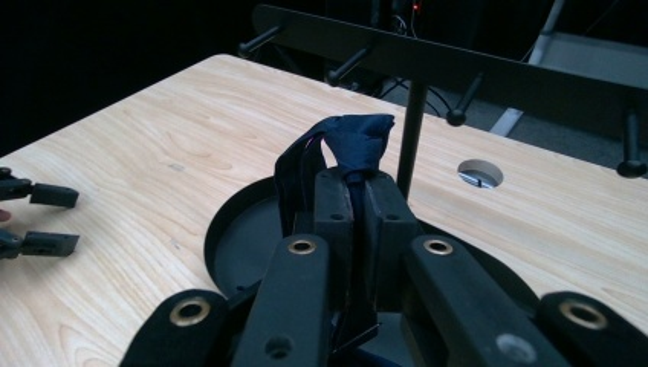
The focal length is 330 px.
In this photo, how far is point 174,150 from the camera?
0.447m

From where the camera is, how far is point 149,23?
107.5 cm

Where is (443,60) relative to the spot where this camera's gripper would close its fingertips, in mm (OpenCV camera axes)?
(56, -72, 64)

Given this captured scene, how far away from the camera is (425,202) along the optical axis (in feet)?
1.162

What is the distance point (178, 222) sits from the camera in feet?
1.163

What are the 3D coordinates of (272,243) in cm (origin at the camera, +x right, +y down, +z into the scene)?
(-4.9, 5.9, 32.3)

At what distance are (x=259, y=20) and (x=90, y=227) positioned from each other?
292mm

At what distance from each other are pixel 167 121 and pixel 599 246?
0.549 metres

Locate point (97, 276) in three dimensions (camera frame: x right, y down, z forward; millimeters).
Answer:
(-214, 88, 312)

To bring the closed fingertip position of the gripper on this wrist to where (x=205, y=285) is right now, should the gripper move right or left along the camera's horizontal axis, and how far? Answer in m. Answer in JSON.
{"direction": "left", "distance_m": 0.115}

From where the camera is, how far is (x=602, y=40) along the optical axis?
4.049 ft

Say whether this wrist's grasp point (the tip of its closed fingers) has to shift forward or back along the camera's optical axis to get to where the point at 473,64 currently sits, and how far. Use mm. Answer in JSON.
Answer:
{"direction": "forward", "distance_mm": 58}

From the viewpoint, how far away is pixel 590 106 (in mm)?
154

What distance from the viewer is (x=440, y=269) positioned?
2.53 inches

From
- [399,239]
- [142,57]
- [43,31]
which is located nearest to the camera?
[399,239]

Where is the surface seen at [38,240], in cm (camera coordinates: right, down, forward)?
(-26.0, 5.3, 30.2)

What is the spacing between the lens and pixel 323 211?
83 millimetres

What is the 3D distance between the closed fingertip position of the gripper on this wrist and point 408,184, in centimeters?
15.6

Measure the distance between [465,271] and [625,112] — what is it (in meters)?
0.145

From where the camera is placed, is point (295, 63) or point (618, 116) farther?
point (295, 63)

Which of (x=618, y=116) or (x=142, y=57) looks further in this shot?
(x=142, y=57)

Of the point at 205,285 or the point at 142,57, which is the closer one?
the point at 205,285

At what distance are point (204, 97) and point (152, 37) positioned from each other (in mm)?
752

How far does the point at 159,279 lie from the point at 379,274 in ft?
0.943

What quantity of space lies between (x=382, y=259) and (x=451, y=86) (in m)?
0.140

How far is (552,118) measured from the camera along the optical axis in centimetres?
16.6

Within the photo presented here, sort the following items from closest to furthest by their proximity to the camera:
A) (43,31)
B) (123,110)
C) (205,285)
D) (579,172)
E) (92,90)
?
(205,285)
(579,172)
(123,110)
(43,31)
(92,90)
